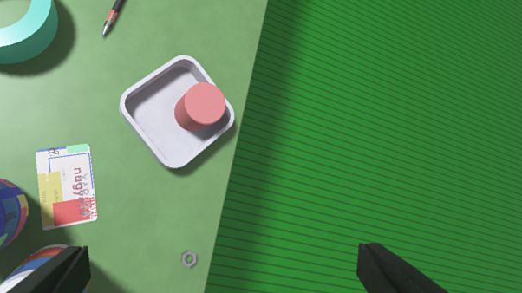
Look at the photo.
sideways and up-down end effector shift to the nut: left by 3.6 centimeters, down by 17.5 centimeters
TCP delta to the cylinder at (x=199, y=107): left by 2.4 centimeters, up by 0.9 centimeters, forward by 25.4 centimeters
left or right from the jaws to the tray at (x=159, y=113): left
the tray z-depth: 38.8 centimeters
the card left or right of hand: left
